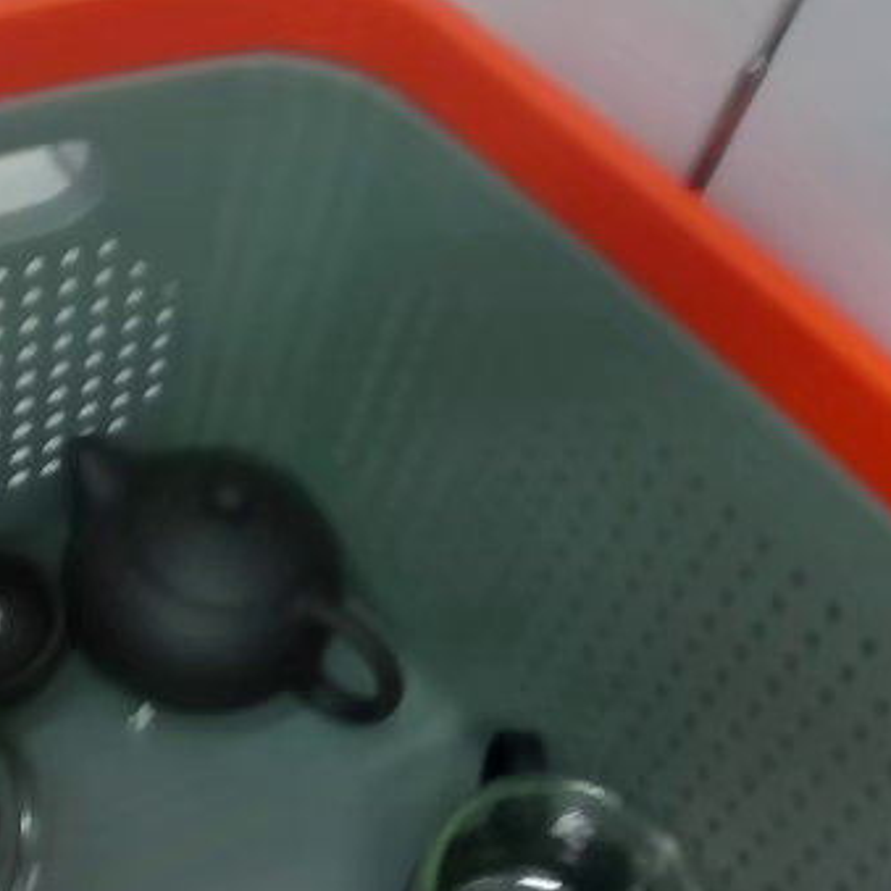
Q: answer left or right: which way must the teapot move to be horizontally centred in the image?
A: right
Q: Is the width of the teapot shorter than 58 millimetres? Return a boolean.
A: false
